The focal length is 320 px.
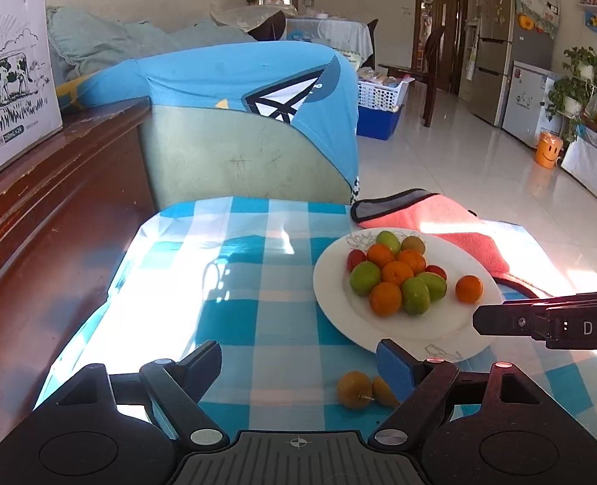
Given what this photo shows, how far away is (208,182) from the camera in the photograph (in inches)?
18.36

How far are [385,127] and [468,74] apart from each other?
2235 mm

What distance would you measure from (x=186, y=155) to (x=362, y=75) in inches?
59.58

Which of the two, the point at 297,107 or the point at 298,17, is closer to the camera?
the point at 297,107

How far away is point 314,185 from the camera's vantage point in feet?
1.53

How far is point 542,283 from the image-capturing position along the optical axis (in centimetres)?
30.4

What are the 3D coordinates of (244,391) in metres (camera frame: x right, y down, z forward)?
(-0.043, 0.117, 0.227)

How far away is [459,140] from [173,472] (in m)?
2.40

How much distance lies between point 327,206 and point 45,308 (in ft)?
1.27

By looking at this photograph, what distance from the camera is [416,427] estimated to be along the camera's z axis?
0.193ft

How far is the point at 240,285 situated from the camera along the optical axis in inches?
12.91

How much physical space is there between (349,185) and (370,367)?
1.006ft

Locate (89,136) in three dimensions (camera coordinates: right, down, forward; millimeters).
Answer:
(-211, -113, 257)

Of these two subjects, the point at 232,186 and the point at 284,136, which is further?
the point at 232,186

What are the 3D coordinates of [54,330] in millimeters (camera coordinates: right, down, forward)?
(-231, 77, 223)

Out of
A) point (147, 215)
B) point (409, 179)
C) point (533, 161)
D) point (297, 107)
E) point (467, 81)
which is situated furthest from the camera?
point (467, 81)

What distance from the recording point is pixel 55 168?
0.21 m

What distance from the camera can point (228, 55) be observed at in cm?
36.3

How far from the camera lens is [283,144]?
0.43 meters

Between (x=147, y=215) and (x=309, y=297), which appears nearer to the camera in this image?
(x=309, y=297)

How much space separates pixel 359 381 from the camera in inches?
8.35

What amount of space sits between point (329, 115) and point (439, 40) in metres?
2.13

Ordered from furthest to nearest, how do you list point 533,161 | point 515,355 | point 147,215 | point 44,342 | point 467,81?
point 467,81 > point 533,161 > point 147,215 > point 515,355 > point 44,342
